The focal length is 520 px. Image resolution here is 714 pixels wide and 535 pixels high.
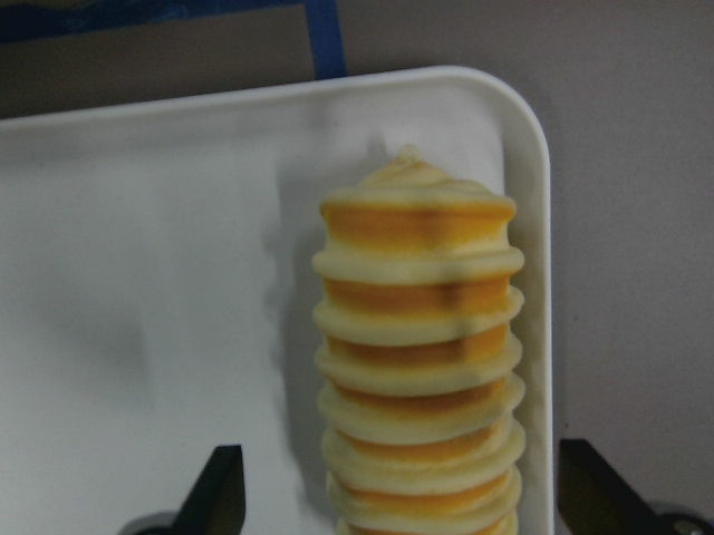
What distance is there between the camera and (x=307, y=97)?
158 millimetres

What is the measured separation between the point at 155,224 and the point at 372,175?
0.239 feet

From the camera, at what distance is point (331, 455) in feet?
0.551

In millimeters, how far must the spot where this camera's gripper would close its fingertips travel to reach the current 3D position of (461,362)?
37

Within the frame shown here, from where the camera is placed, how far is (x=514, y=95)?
0.160 metres

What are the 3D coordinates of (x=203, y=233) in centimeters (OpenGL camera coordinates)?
(-5.2, 1.1, -17.2)

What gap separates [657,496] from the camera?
22.2 centimetres

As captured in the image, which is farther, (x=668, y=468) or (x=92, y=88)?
(x=668, y=468)

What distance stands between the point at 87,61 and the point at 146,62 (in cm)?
1.7

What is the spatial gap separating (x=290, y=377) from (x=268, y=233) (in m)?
0.054

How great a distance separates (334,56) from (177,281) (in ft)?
0.295

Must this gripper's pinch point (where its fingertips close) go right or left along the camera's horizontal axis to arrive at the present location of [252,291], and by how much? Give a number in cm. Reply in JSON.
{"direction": "left", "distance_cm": 4.9}

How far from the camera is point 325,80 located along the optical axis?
16.3 cm

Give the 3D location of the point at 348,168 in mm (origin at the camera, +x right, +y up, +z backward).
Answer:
(-4, 32, -170)

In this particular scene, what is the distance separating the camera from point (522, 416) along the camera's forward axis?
20.0cm

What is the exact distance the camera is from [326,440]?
17.3cm

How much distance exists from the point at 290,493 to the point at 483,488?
80 millimetres

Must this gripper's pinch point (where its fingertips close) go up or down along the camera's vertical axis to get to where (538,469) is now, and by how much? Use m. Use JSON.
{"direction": "down", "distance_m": 0.022}

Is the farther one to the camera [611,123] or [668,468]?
[668,468]

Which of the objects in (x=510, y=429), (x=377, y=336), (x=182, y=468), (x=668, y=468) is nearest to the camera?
(x=377, y=336)

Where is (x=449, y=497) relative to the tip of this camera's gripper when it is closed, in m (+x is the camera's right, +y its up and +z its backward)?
(0.016, -0.014, 0.000)

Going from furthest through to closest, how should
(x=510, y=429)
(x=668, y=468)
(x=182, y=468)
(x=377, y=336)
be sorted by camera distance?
(x=668, y=468) → (x=182, y=468) → (x=510, y=429) → (x=377, y=336)

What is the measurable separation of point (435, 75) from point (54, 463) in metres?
0.192

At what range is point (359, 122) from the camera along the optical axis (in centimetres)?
16.6

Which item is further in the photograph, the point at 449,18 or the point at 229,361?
the point at 229,361

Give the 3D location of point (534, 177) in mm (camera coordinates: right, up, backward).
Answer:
(57, 29, -170)

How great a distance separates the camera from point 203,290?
17.8 cm
